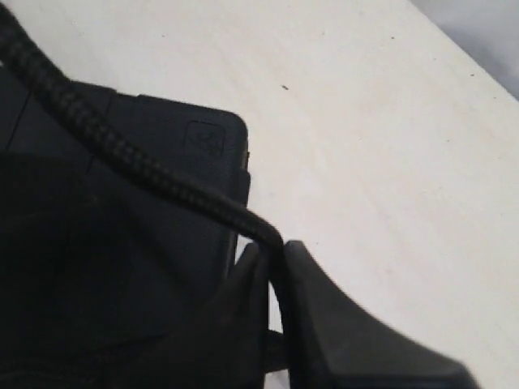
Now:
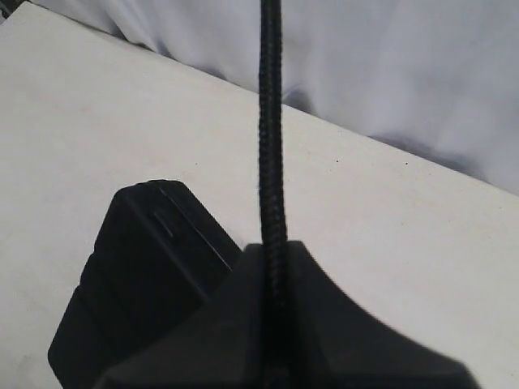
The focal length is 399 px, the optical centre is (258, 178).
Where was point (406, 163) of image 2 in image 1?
[472, 74]
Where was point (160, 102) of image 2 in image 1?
out of view
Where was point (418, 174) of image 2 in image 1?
[482, 92]
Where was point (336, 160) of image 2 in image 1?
[392, 37]
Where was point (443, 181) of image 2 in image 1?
[506, 111]
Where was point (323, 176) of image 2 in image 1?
[370, 47]
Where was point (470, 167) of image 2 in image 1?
out of view
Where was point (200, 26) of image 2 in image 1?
out of view
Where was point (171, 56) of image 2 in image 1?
out of view
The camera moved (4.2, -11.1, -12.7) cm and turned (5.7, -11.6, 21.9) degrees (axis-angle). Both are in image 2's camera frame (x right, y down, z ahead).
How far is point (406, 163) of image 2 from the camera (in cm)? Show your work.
Match in image 1: (472, 74)
Lens distortion: small
Without the rotation = (472, 74) rotated by (-5.7, 11.6, -21.9) degrees = (523, 10)
Disparity in y = 10 − 163 = -153 px
Pixels from centre = 10 − 178 = -168 px
Depth = (focal length × move down − pixels from centre × move ahead) ÷ disparity = (399 × (-11.1) − (-168) × (-12.7)) ÷ (-153) = (-4428.9 − 2133.6) ÷ (-153) = -6562.5 ÷ (-153) = 42.9 cm
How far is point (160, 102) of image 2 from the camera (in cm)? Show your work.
Match in image 1: out of view, so can't triangulate
Depth by eye ≈ 52.5 cm
